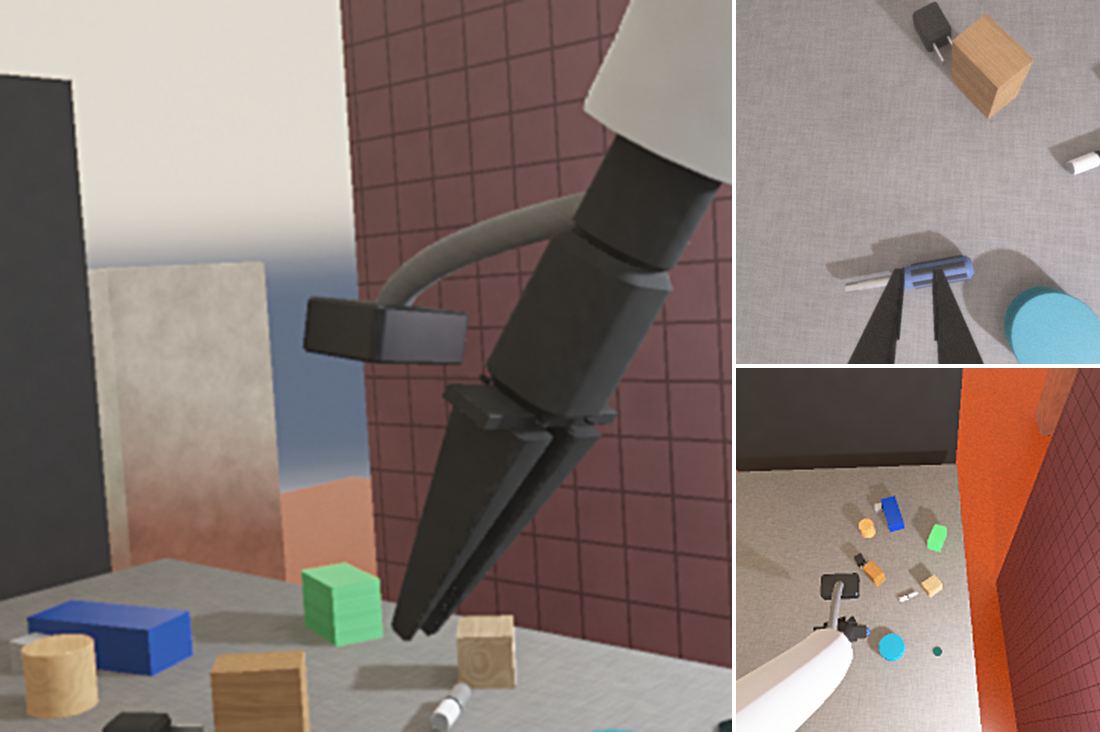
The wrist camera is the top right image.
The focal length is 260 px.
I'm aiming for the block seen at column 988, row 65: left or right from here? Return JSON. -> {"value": "right"}
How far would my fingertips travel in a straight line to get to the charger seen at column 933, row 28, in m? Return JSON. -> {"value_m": 0.192}
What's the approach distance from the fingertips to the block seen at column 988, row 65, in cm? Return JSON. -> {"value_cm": 10.2}
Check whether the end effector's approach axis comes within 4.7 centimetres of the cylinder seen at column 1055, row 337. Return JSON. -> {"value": false}
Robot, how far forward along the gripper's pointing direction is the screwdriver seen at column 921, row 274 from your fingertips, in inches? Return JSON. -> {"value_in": 2.3}
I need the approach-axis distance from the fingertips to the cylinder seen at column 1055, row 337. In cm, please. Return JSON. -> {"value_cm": 2.8}
